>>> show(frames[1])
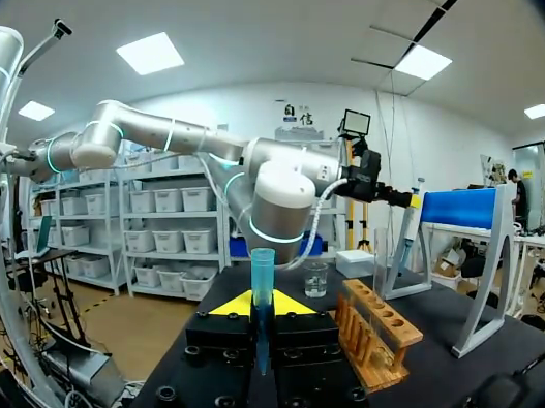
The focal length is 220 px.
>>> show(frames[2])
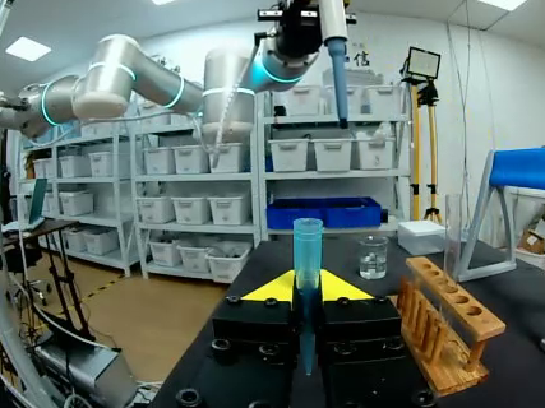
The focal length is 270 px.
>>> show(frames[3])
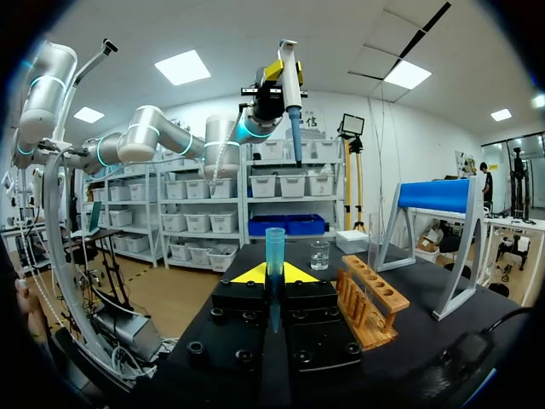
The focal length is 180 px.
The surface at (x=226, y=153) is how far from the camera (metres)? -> 0.47
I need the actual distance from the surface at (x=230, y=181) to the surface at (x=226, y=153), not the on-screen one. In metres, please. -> 1.64
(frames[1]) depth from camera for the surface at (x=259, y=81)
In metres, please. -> 2.56
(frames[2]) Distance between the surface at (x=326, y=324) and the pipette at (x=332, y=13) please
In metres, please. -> 0.26
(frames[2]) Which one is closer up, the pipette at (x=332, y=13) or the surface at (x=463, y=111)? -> pipette at (x=332, y=13)
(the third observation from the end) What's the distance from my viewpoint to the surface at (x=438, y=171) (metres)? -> 2.59
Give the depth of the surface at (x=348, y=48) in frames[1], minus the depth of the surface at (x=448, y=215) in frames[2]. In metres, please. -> 1.52
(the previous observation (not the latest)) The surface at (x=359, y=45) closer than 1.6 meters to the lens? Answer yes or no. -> no
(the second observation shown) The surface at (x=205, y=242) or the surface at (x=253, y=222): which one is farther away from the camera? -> surface at (x=205, y=242)
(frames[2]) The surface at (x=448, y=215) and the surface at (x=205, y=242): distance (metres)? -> 2.38
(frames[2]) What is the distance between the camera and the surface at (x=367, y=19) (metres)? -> 2.19
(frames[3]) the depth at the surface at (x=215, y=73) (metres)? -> 1.91
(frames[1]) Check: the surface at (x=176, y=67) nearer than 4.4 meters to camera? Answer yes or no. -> yes
